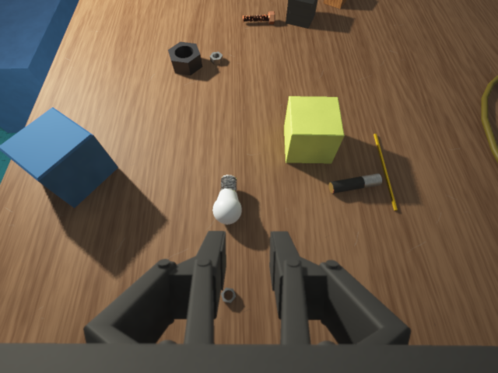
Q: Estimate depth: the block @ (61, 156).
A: The block @ (61, 156) sits about 20.9 cm away.
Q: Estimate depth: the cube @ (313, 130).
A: The cube @ (313, 130) sits about 22.9 cm away.
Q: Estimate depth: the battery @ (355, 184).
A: The battery @ (355, 184) sits about 24.3 cm away.
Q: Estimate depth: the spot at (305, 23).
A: The spot at (305, 23) sits about 35.2 cm away.
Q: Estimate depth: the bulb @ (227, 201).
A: The bulb @ (227, 201) sits about 22.2 cm away.
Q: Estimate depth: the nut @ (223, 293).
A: The nut @ (223, 293) sits about 20.7 cm away.
